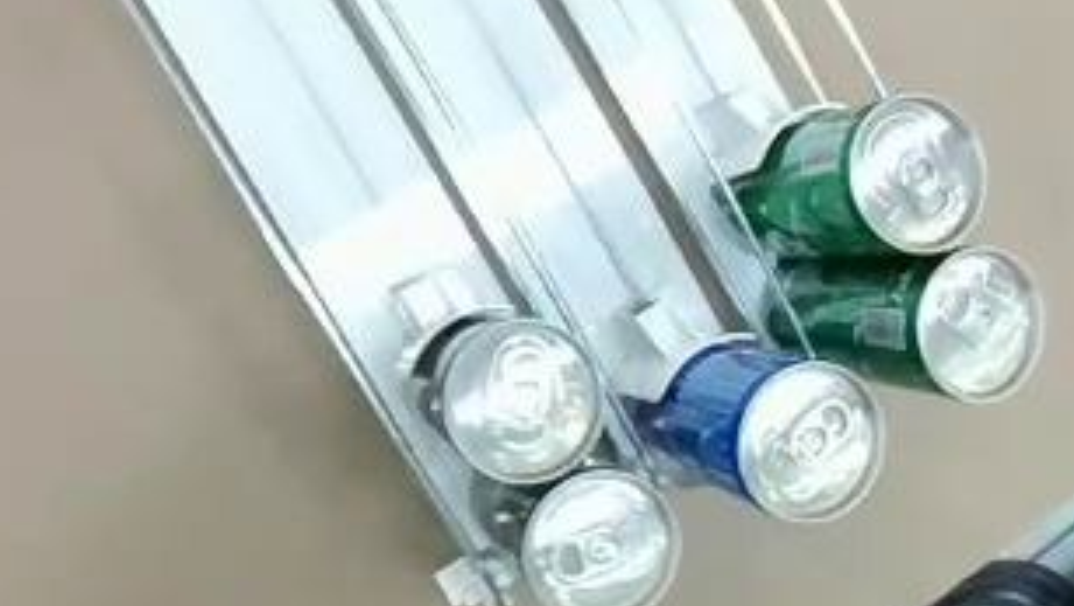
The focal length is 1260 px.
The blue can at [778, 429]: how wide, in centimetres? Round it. 5 cm
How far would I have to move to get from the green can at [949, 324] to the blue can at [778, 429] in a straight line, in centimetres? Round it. 7 cm
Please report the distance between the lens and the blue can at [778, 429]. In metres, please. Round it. 0.38 m
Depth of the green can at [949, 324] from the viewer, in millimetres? 383 mm
